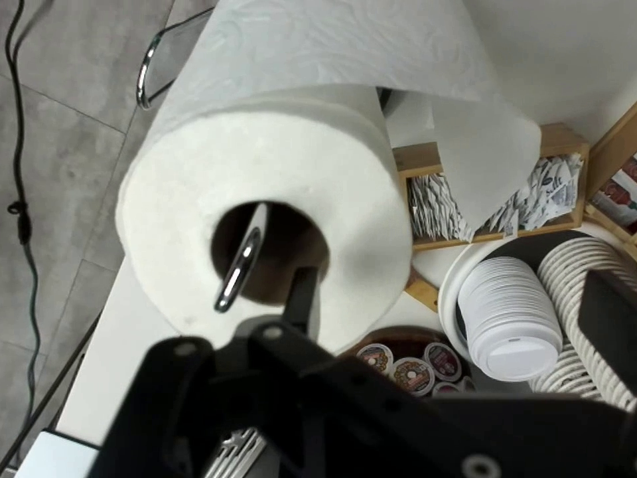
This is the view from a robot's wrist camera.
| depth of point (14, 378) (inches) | 71.4 |
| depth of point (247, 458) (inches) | 25.8 |
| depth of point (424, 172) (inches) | 17.3 |
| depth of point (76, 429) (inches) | 27.9 |
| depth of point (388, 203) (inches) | 6.5 |
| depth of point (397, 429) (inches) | 3.0 |
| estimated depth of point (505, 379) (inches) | 19.4 |
